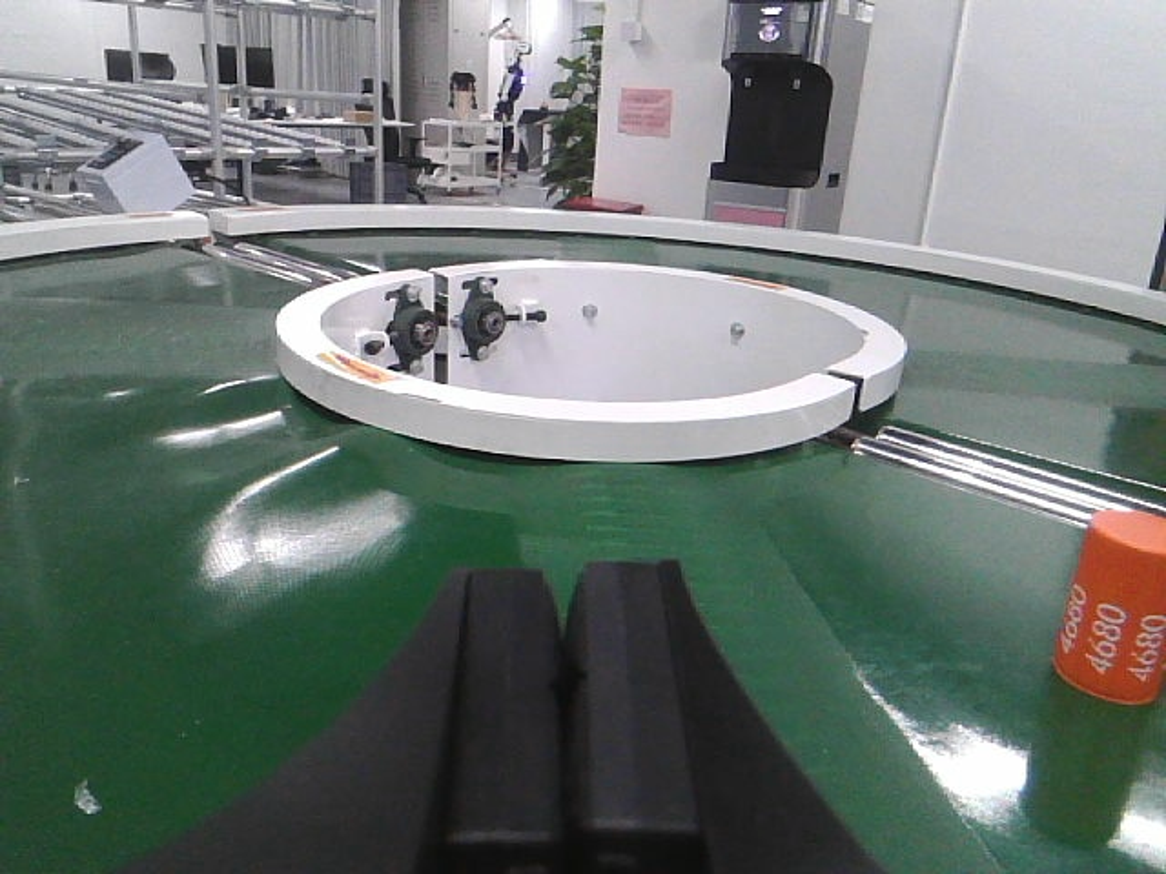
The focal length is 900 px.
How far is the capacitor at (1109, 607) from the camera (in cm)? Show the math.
True size ~ 8.5 cm
Edges: (1109, 508), (1109, 701)
Size in pixels = 701 - 508 = 193 px
Distance from the camera = focal length * true size / size in pixels = 900 * 8.5 / 193 = 39.6 cm
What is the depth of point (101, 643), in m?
0.393
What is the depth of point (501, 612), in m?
0.107
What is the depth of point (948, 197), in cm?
329.5
